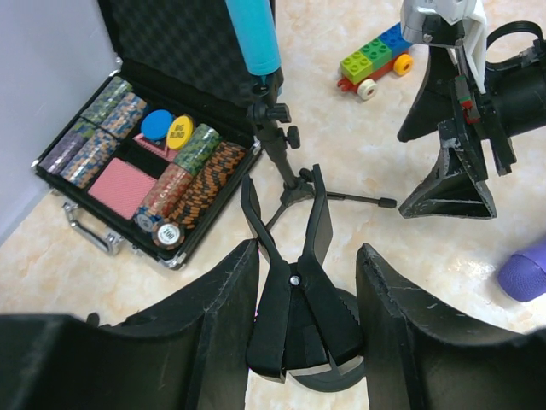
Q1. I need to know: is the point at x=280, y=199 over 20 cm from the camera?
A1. yes

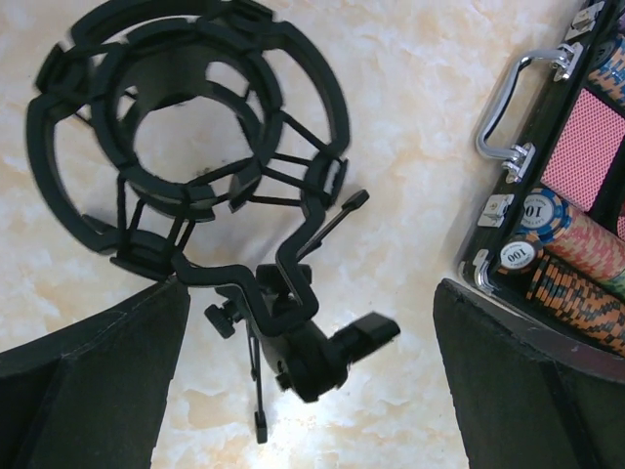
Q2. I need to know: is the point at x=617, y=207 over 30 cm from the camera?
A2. yes

